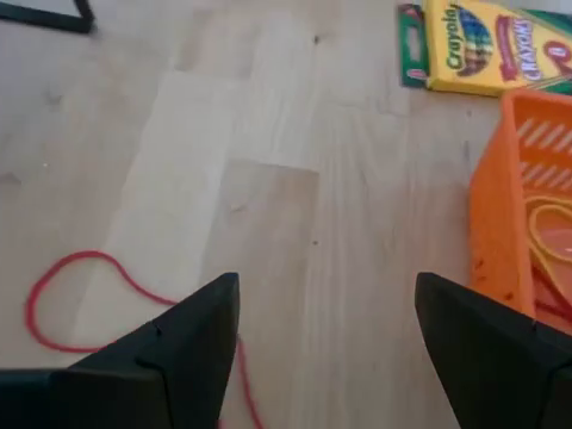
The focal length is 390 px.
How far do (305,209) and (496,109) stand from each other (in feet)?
0.444

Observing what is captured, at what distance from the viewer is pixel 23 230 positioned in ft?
0.592

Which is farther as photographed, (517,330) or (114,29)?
(114,29)

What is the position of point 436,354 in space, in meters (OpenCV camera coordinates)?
(0.037, 0.035, 0.094)

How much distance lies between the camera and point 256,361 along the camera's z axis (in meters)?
0.164

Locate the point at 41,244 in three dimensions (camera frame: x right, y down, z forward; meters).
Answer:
(-0.113, 0.014, 0.178)

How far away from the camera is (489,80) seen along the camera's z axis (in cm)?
22.5

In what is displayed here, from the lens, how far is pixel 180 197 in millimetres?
193

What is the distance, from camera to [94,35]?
231mm

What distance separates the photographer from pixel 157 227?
186 mm

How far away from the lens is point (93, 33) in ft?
0.760

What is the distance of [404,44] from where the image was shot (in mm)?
242

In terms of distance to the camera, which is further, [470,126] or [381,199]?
[470,126]

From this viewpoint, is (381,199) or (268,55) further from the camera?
(268,55)

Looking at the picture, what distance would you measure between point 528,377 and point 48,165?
214 mm

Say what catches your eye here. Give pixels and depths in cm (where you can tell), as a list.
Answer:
- red rubber band (86, 297)
- orange tray (497, 204): 15.4 cm

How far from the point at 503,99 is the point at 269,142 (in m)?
0.112

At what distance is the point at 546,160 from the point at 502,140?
0.052 metres
